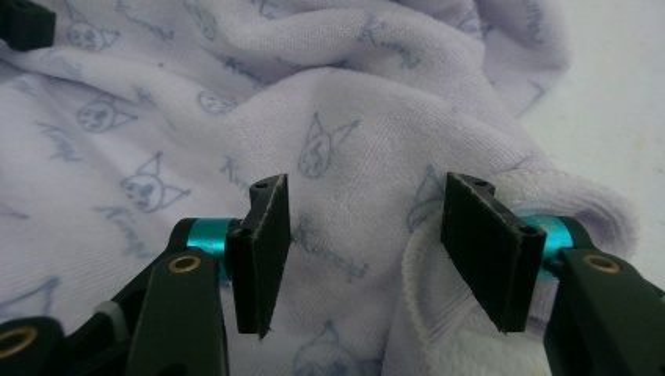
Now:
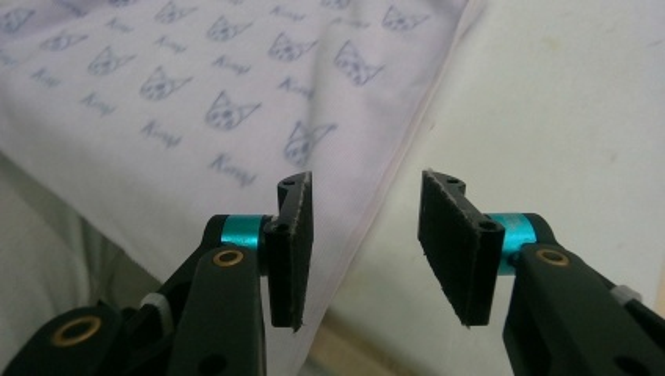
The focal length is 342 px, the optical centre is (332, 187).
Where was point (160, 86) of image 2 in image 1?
out of view
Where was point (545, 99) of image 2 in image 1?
out of view
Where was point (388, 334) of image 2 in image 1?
out of view
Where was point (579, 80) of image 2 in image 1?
out of view
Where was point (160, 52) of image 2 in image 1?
out of view
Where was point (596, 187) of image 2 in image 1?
out of view
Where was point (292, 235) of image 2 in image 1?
on the gripper
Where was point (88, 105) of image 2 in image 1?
out of view
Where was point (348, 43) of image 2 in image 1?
hidden
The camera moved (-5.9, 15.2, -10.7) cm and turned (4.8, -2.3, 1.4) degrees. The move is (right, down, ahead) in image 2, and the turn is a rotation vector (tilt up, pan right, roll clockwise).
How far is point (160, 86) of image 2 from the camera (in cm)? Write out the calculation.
Match in image 1: out of view, so can't triangulate
Depth by eye ≈ 20.7 cm
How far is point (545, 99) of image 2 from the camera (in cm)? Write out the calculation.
Match in image 1: out of view, so can't triangulate
Depth by eye ≈ 17.6 cm
